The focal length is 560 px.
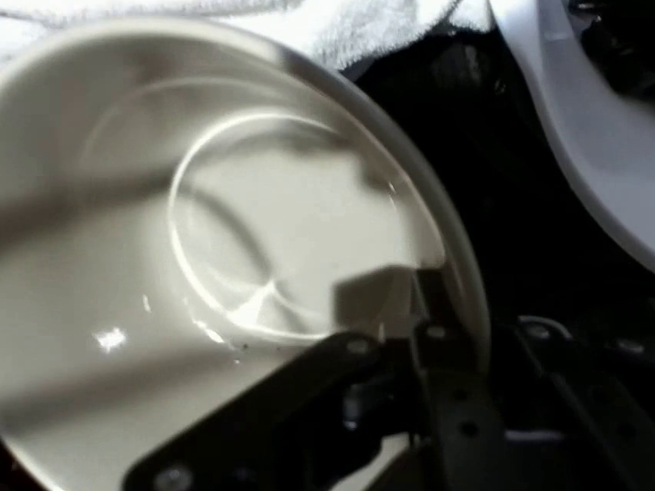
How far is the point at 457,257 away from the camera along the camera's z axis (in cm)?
13.0

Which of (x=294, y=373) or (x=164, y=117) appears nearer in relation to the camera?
(x=294, y=373)

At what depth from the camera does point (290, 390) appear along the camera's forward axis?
0.105 meters

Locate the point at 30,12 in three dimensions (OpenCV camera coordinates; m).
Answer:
(-0.113, -0.089, 0.220)

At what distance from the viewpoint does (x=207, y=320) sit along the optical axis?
0.723 ft

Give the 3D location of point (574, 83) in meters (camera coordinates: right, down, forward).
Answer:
(0.095, -0.063, 0.214)

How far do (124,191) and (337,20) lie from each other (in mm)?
100

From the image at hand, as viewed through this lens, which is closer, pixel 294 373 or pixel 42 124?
pixel 294 373

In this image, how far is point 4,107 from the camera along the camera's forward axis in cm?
13.6

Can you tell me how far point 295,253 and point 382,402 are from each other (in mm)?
95

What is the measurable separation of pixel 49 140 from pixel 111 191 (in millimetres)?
34

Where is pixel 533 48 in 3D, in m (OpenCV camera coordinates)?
(0.058, -0.055, 0.156)

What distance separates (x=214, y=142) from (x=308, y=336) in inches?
3.23

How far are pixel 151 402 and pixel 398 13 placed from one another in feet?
0.557

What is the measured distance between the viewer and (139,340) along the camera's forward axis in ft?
0.680

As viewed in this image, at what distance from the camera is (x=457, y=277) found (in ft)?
0.443

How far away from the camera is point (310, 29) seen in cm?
21.5

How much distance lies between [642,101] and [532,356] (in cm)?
19.6

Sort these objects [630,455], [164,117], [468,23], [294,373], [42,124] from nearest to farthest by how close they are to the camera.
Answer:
[630,455] < [294,373] < [42,124] < [164,117] < [468,23]

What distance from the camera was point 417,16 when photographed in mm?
216

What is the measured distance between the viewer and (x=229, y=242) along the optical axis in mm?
210

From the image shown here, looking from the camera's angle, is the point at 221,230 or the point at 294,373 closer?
the point at 294,373

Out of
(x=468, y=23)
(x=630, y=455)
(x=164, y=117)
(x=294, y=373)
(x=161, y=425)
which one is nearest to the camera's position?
(x=630, y=455)
